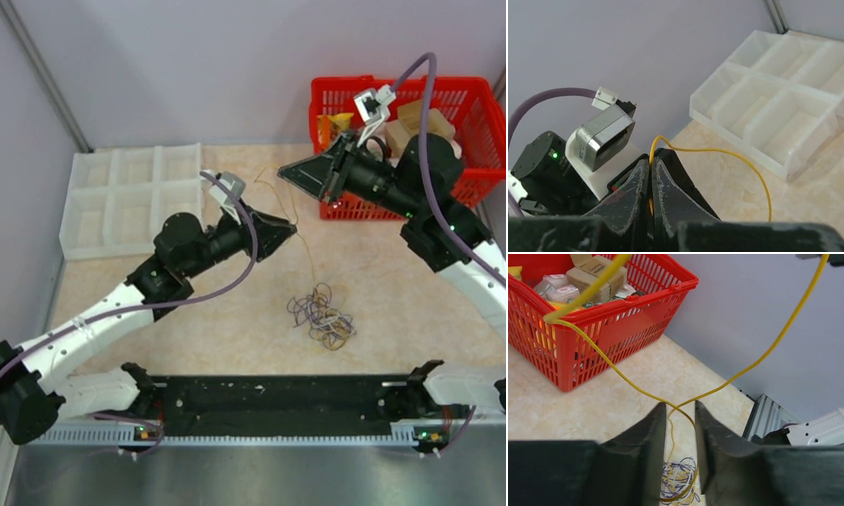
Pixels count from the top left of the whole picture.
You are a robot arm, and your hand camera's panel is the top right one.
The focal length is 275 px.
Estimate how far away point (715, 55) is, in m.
0.850
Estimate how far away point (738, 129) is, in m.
0.731
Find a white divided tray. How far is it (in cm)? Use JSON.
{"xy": [728, 125], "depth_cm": 74.5}
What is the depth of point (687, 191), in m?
0.238
